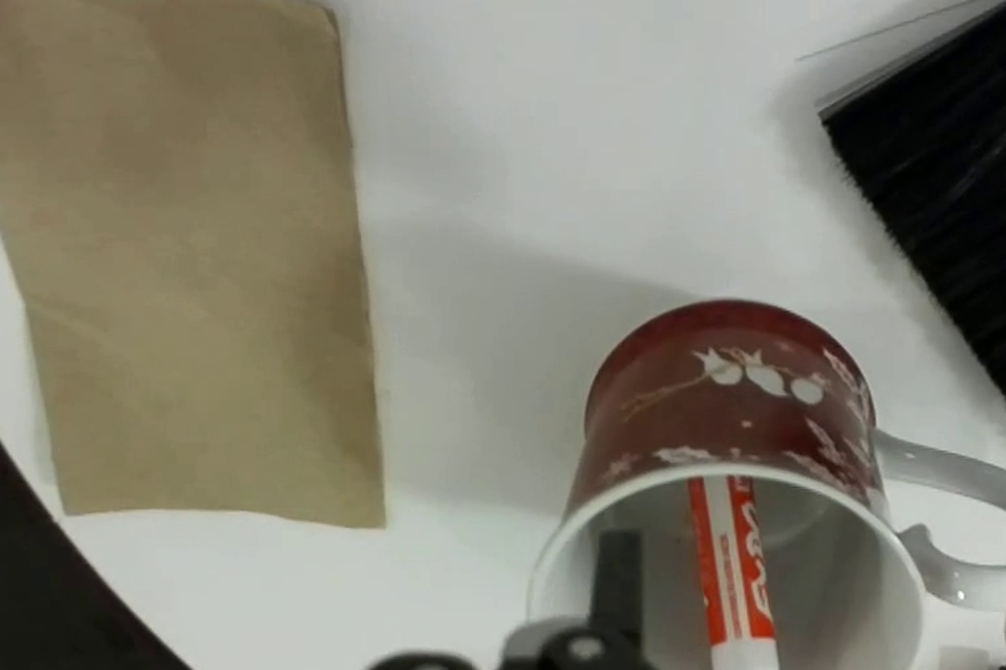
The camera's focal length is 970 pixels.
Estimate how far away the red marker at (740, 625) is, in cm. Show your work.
Real size ≈ 1.6 cm
Edge pixels: (709, 631), (771, 621)
Size in pixels = √((771 - 709)² + (631 - 621)²) = 63 px
Distance from the camera = focal length × real size / size in pixels = 970 × 1.6 / 63 = 24.6 cm
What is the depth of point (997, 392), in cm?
29.1
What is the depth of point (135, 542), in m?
0.347
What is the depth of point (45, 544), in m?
1.301
